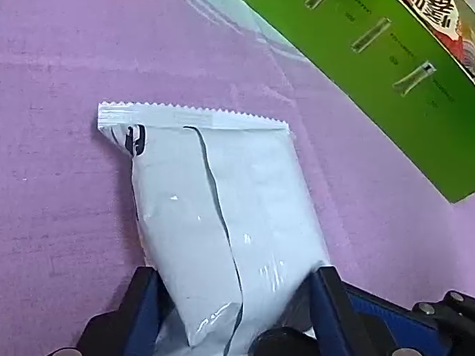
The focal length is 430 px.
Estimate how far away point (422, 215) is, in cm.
24.4
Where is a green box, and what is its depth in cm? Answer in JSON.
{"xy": [463, 136], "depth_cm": 23.8}
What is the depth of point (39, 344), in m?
0.103
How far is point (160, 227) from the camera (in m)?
0.116
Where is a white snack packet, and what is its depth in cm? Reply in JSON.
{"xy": [228, 226], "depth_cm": 11.8}
